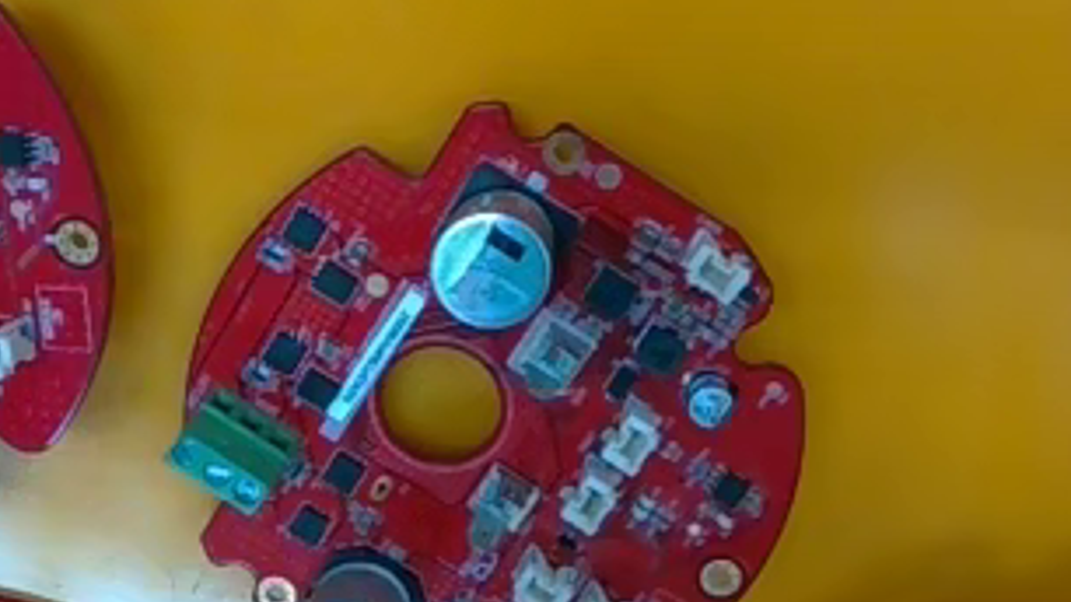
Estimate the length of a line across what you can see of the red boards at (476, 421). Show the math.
Physical span ~ 8.8 cm
Edge pixels: (212, 517), (755, 321)
Span in the image = sqrt((755 - 212)**2 + (517 - 321)**2) = 577 px
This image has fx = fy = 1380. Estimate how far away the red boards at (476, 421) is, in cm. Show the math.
Depth = focal length * physical span / span in the image = 1380 * 8.8 / 577 = 21.0 cm
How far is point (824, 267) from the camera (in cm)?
20.7
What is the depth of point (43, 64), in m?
0.178
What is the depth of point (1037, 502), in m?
0.223
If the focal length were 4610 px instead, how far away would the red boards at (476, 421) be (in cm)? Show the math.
Depth = focal length * physical span / span in the image = 4610 * 8.8 / 577 = 70.3 cm
